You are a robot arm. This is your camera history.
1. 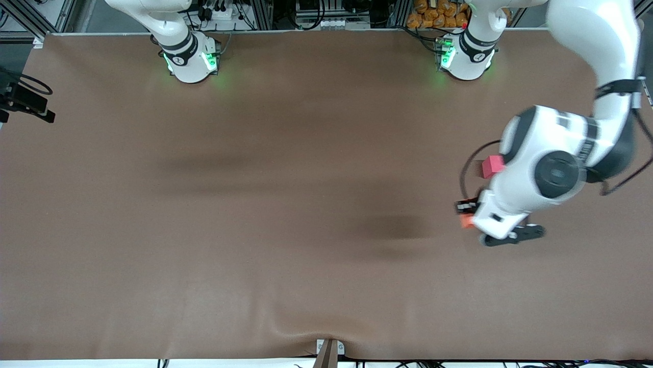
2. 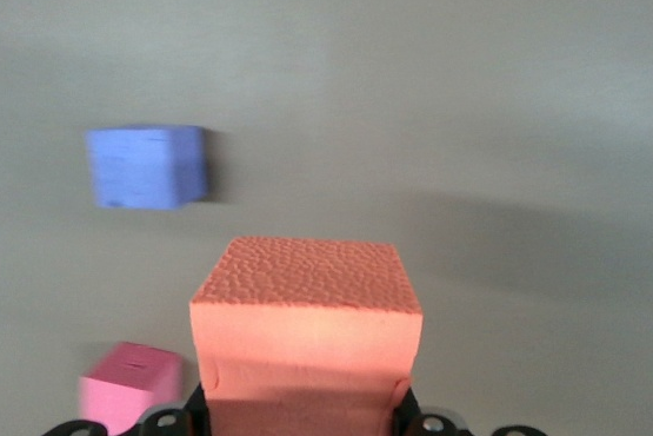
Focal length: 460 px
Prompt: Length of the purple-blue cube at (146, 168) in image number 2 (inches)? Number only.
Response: 3.5

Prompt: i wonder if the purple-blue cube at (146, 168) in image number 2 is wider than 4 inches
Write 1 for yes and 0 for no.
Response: 0

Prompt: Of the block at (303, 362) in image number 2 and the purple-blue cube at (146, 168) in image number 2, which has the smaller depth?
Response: block

